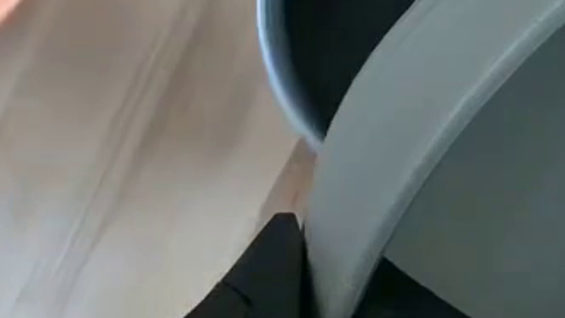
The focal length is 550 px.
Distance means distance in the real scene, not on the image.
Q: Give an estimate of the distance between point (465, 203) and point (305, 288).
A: about 54 mm
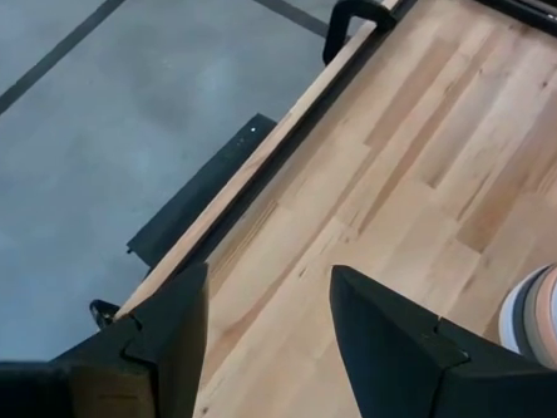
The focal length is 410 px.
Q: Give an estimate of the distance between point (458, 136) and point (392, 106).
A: about 102 mm
